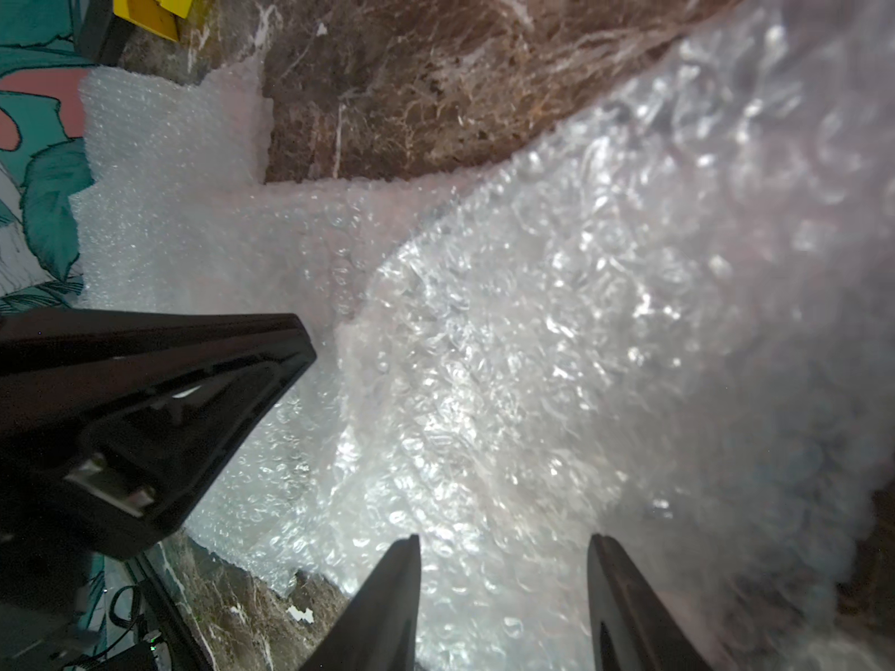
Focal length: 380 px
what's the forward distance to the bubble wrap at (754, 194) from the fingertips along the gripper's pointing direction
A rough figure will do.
Roughly 4cm
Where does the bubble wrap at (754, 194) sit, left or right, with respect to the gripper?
Right
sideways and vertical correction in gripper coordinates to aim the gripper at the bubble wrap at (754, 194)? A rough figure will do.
6cm right, then 8cm up
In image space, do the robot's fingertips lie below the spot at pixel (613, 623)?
No
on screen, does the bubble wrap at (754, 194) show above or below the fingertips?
Above
